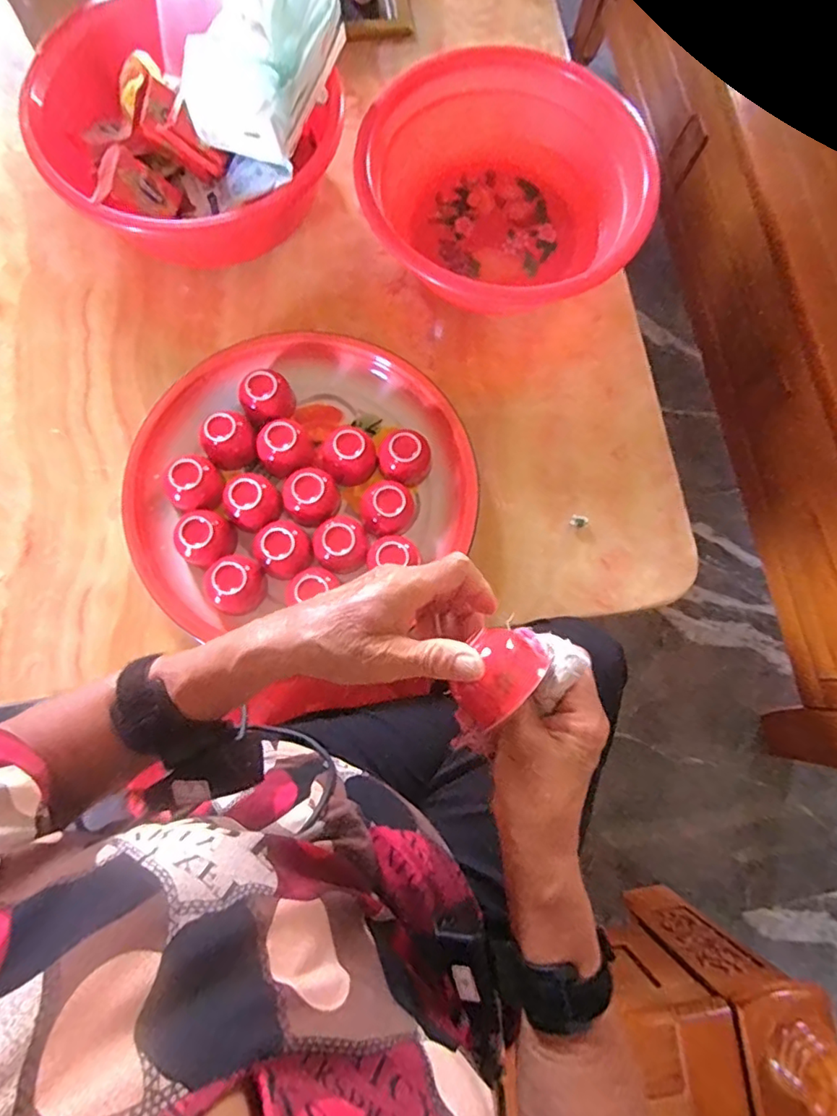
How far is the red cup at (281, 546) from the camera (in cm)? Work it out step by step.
Edges: (266, 525), (301, 571)
Physical size ≈ 5.5 cm
Size in pixels = √((301 - 266)² + (571 - 525)²) = 58 px
Focal length ≈ 560 px
Depth = focal length × physical size / size in pixels = 560 × 5.5 / 58 = 53.1 cm
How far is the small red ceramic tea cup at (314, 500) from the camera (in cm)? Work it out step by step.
Edges: (311, 466), (311, 527)
Physical size ≈ 5.8 cm
Size in pixels = 527 - 466 = 61 px
Depth = focal length × physical size / size in pixels = 560 × 5.8 / 61 = 53.2 cm
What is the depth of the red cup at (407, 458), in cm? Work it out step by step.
Edges: (404, 429), (405, 486)
Physical size ≈ 5.7 cm
Size in pixels = √((405 - 404)² + (486 - 429)²) = 57 px
Depth = focal length × physical size / size in pixels = 560 × 5.7 / 57 = 56.0 cm
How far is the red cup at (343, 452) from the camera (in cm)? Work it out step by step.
Edges: (347, 425), (347, 487)
Physical size ≈ 6.1 cm
Size in pixels = 487 - 425 = 62 px
Depth = focal length × physical size / size in pixels = 560 × 6.1 / 62 = 55.1 cm
